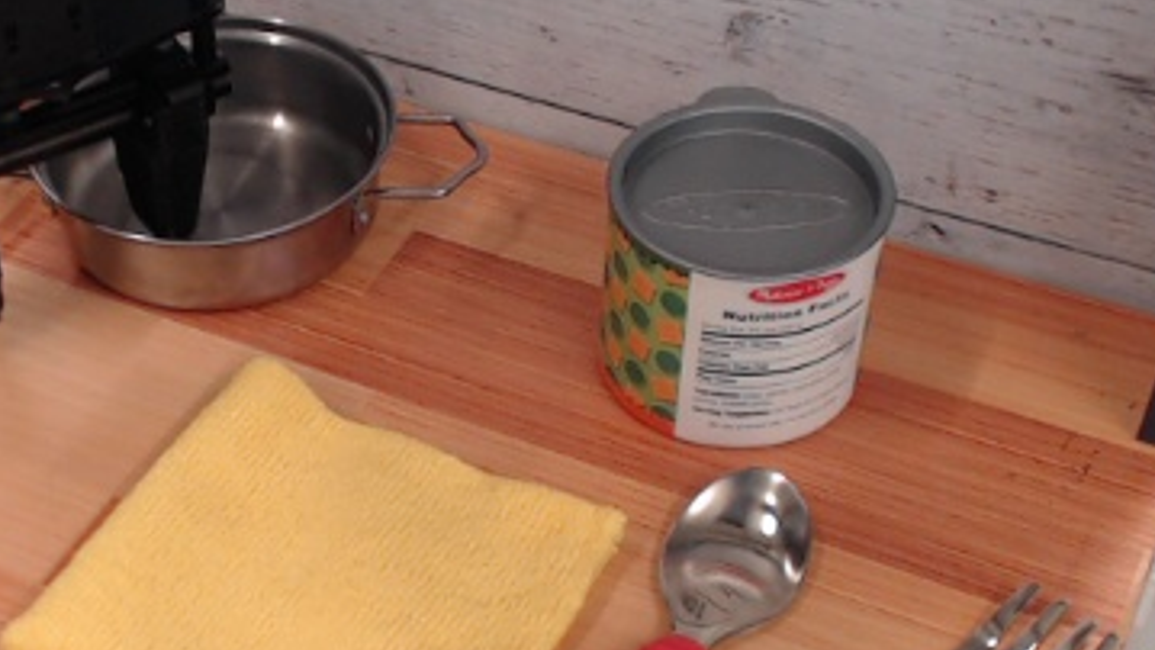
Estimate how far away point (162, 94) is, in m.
0.494
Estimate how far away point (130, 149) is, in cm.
52.2
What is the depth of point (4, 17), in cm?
45.2
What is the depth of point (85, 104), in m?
0.492
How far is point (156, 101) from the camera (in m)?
0.493
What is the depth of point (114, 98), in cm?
49.4
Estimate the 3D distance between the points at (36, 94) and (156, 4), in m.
0.043
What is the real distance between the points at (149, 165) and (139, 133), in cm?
0.9
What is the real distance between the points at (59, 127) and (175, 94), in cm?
3.0
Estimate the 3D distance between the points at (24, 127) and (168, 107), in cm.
3.6
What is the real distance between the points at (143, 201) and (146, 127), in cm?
3.1
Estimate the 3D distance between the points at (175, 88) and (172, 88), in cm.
0.1
